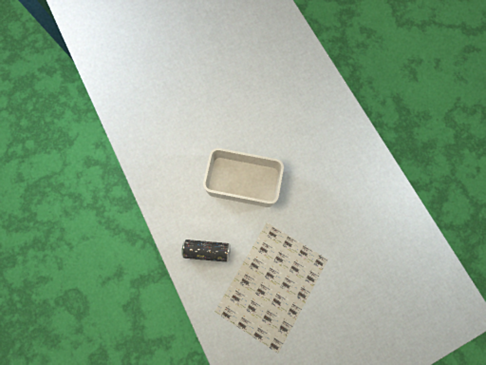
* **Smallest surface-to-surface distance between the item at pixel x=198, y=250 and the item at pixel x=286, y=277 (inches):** 1.7
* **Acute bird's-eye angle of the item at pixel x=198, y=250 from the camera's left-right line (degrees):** 5
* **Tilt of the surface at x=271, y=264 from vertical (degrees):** 90
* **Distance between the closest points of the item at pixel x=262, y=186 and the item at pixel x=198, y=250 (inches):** 5.0
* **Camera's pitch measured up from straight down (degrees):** 12
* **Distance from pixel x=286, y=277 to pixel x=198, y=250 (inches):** 10.5
